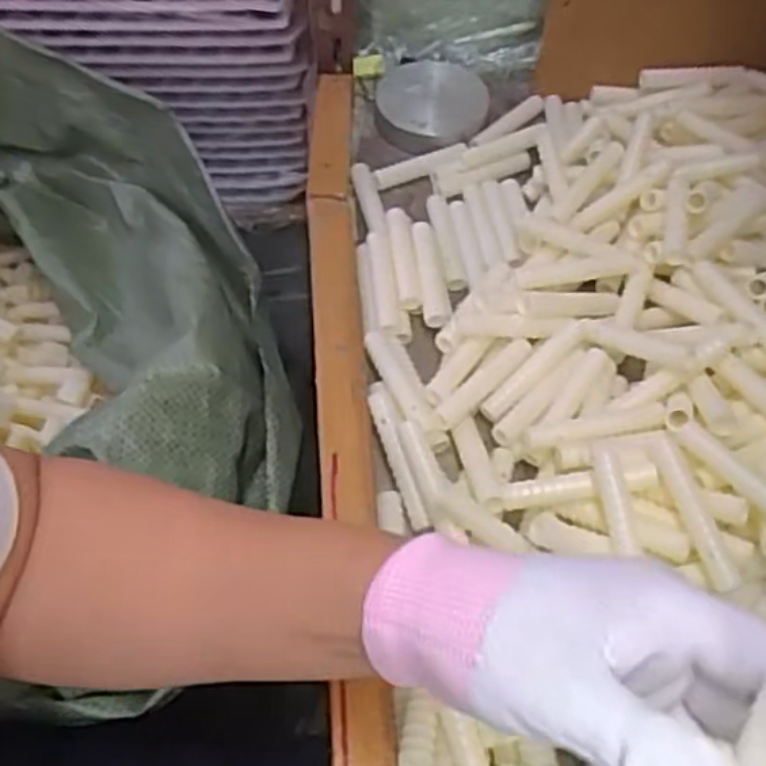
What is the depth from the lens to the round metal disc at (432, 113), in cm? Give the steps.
Edge pixels: (374, 106), (490, 106)
Real span across the view ≈ 9.0 cm
Span in pixels = 490 − 374 = 116 px
Focal length ≈ 850 px
Distance from the camera = focal length × real span ÷ span in pixels = 850 × 9.0 ÷ 116 = 65.9 cm
